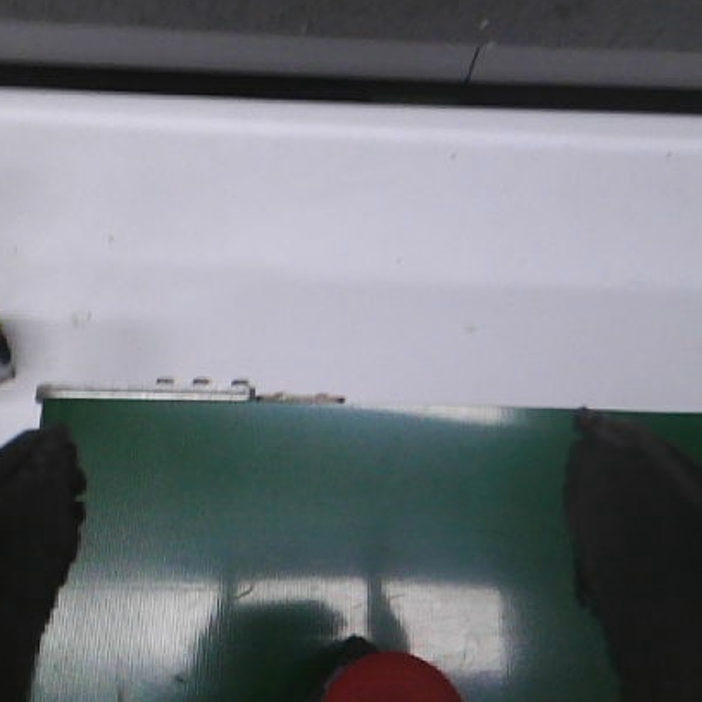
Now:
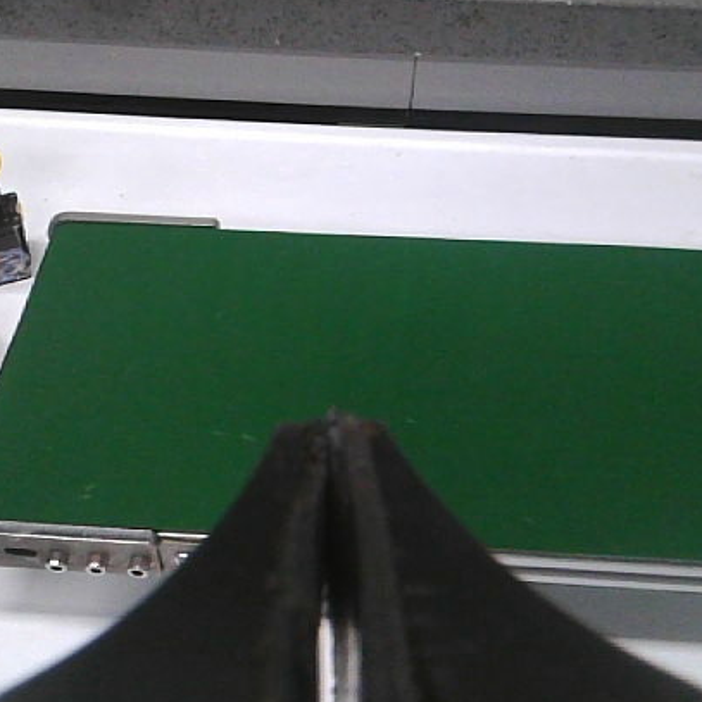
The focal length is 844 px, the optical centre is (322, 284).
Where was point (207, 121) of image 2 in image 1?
[208, 103]
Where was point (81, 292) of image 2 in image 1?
[98, 507]
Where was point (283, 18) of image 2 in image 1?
[314, 5]
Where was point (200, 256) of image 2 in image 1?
[242, 439]
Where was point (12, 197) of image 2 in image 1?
out of view
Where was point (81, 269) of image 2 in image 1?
[93, 469]
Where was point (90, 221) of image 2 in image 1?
[94, 388]
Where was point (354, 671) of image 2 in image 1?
out of view
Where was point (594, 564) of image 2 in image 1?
out of view
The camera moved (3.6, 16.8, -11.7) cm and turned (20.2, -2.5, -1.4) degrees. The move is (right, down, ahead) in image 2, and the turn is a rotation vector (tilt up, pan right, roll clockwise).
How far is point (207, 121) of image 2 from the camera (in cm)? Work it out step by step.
In image 1: (208, 103)
Lens distortion: small
With the camera's turn undone = (208, 103) rotated by (-20.2, 2.5, 1.4) degrees = (248, 402)
Shift in y = 402 - 121 = 281 px
Pixels from centre = 402 - 284 = 118 px
Depth = (focal length * move down - pixels from centre * move ahead) / shift = (844 * 16.8 - 118 * (-11.7)) / 281 = (14179.2 - (-1380.6)) / 281 = 15559.8 / 281 = 55.4 cm
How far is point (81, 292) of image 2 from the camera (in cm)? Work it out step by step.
In image 1: (98, 507)
Lens distortion: small
With the camera's turn undone = (98, 507) rotated by (-20.2, 2.5, 1.4) degrees = (91, 863)
Shift in y = 863 - 292 = 571 px
Pixels from centre = 863 - 284 = 579 px
Depth = (focal length * move down - pixels from centre * move ahead) / shift = (844 * 16.8 - 579 * (-11.7)) / 571 = (14179.2 - (-6774.3)) / 571 = 20953.5 / 571 = 36.7 cm
